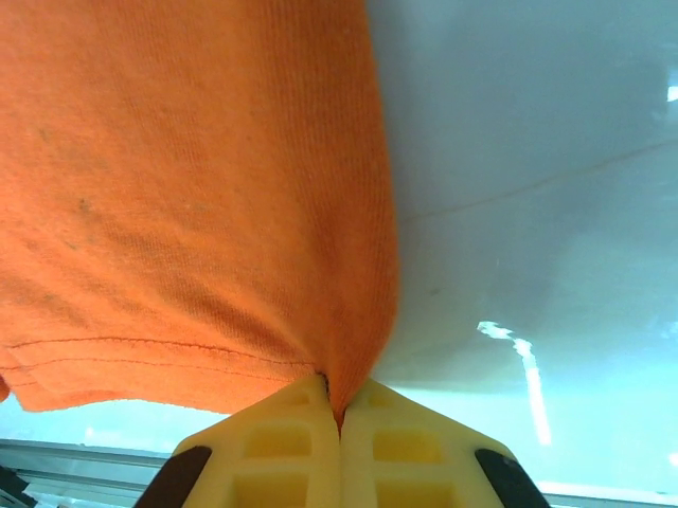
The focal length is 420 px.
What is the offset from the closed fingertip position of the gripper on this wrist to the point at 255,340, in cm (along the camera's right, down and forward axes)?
(-2.0, -1.4, 0.1)

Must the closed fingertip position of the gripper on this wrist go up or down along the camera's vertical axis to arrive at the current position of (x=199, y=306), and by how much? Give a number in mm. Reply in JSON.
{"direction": "up", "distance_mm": 22}

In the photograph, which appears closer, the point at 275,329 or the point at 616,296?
the point at 616,296

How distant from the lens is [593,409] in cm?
8.7

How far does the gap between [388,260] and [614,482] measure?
0.282 ft

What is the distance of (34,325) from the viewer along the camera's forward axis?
12.3cm

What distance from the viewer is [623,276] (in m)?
0.066

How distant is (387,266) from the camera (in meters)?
0.073

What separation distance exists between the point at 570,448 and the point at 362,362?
57mm

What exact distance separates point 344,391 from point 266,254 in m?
0.031

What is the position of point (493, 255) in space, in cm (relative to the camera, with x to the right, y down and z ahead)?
(2.6, 0.0, 6.9)

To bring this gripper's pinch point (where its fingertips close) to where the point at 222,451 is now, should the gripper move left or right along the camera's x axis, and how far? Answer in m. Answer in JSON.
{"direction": "left", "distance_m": 0.019}

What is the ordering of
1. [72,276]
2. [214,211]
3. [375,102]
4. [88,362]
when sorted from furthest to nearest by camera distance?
[88,362], [72,276], [214,211], [375,102]

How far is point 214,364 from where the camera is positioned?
0.353ft

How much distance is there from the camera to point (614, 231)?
61mm

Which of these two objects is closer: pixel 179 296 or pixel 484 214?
pixel 484 214

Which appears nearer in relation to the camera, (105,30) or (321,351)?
(105,30)

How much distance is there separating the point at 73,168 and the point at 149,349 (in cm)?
5.5

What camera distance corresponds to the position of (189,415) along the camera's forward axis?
138 millimetres

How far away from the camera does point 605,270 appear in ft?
0.216

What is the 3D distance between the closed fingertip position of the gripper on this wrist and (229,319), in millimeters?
32

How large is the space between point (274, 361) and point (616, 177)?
0.249 ft

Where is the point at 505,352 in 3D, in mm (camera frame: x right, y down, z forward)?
(34, 20, 83)

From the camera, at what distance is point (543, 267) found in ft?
0.224

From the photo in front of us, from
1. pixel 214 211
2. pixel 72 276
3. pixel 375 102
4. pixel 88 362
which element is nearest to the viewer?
pixel 375 102

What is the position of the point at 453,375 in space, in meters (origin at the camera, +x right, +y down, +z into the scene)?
(0.026, 0.027, 0.091)

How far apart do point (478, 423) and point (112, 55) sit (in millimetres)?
107
